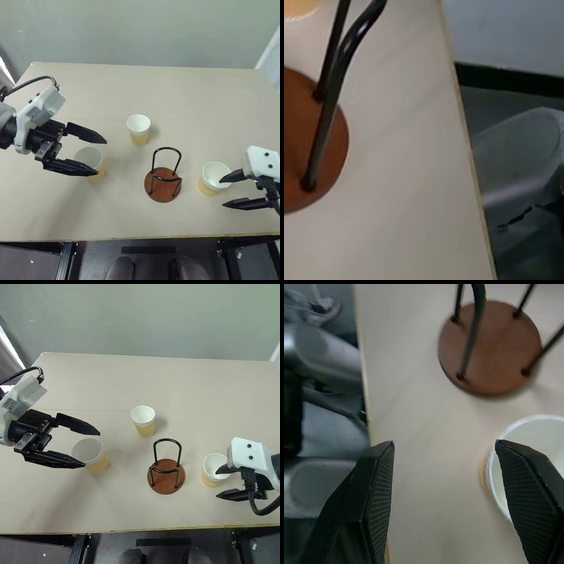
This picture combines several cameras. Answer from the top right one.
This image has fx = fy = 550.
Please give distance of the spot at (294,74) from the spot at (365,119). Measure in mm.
The straight-line distance between the spot at (294,74) and the spot at (365,119) is 53 mm.

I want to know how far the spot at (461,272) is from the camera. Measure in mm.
Relative to the camera, the spot at (461,272) sits at a depth of 308 mm.

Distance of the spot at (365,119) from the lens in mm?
The depth of the spot at (365,119) is 342 mm.

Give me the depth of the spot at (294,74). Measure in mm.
As far as I can tell, the spot at (294,74) is 338 mm from the camera.

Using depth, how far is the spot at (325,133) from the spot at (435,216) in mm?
The distance from the spot at (325,133) to the spot at (435,216) is 91 mm.

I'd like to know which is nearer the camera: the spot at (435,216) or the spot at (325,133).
Of the spot at (435,216) and the spot at (325,133), the lower depth value goes to the spot at (325,133).

